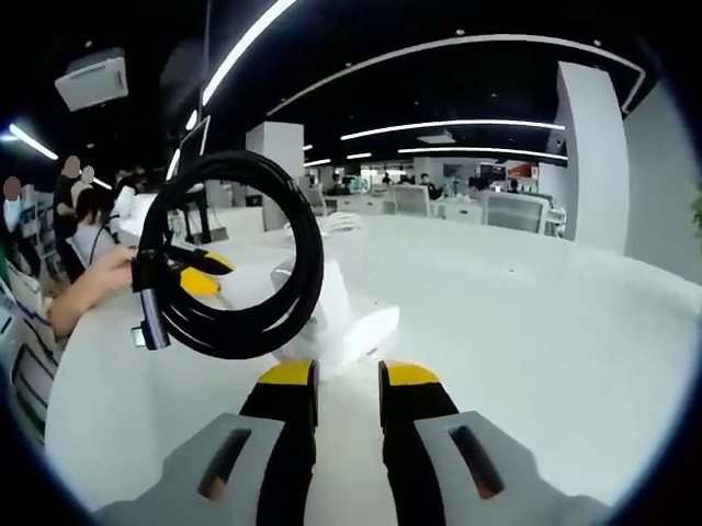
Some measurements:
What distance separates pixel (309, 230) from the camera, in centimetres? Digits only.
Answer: 11.3
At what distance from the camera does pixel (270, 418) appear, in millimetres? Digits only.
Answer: 61
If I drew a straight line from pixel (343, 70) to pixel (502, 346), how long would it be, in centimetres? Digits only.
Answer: 358.0
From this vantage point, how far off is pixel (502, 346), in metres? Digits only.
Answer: 0.161
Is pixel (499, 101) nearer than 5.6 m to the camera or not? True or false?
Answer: true
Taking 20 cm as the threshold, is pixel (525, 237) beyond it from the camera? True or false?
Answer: true
